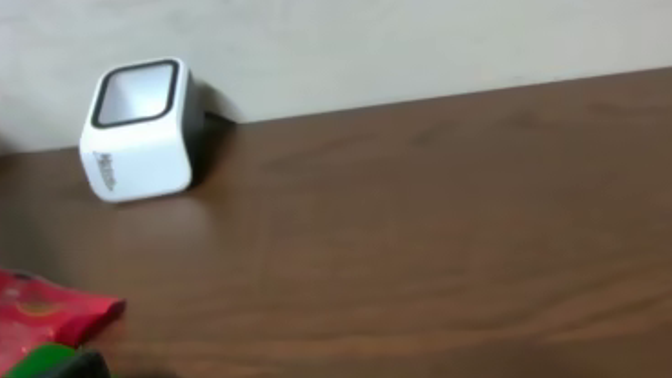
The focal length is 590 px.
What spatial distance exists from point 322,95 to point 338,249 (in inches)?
9.63

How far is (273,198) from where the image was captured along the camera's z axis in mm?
491

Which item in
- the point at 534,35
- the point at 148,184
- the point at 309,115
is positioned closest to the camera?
the point at 148,184

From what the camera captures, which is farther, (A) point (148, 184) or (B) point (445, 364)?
(A) point (148, 184)

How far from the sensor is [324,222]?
443 millimetres

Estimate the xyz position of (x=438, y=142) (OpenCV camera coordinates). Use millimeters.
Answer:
(92, -41, 514)

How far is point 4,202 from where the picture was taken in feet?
1.931

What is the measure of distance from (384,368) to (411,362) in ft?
0.048

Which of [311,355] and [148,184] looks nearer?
[311,355]

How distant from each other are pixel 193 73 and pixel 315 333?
0.360m

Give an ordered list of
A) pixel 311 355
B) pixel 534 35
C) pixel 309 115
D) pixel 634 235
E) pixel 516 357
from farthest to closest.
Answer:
pixel 309 115
pixel 534 35
pixel 634 235
pixel 311 355
pixel 516 357

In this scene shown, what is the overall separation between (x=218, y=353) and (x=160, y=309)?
0.068 meters

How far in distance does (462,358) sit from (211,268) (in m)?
0.197

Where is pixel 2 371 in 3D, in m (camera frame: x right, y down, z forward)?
(-0.177, 0.098, 0.336)

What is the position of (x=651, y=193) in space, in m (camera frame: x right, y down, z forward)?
(0.220, 0.003, 0.389)

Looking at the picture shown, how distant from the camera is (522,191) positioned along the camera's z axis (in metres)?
0.424

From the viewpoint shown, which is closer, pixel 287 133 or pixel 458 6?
pixel 458 6

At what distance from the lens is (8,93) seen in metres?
0.648

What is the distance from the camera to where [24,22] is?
60.5cm

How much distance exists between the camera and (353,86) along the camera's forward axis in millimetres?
605

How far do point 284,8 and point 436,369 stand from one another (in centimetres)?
39.0

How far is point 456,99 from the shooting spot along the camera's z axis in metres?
0.586

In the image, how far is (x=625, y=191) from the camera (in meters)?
0.397
